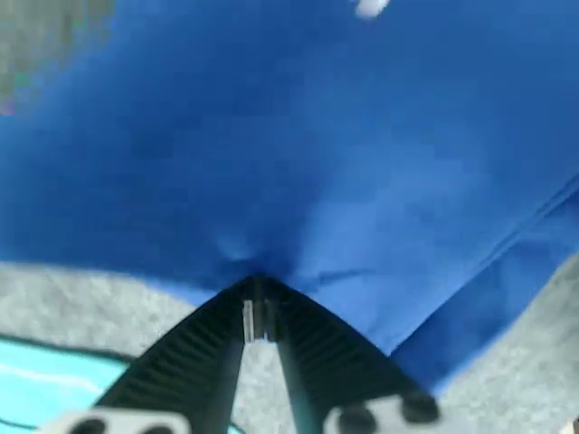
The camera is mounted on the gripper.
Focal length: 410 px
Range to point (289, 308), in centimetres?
11.5 centimetres
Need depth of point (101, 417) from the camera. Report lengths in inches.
2.9 inches
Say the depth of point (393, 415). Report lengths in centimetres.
7.4 centimetres
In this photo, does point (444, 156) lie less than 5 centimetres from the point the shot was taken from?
no
